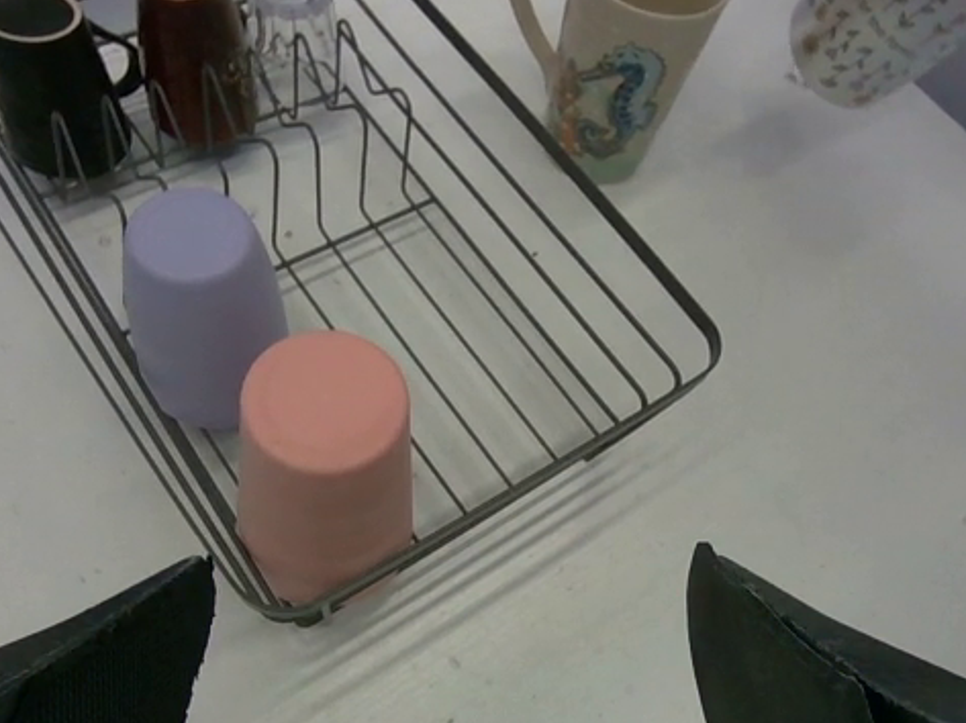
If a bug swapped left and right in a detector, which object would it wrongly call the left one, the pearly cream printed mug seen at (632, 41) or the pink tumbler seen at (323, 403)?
the pearly cream printed mug
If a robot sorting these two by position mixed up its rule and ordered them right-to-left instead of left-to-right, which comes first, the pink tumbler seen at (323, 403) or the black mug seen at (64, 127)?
the pink tumbler
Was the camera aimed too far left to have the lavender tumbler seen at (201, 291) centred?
no
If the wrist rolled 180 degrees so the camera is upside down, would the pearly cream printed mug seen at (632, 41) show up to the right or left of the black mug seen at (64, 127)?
left
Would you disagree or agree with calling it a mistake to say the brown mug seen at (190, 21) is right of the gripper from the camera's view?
agree
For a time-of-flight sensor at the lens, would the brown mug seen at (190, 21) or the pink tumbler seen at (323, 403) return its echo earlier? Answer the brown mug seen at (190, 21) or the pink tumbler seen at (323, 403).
the pink tumbler
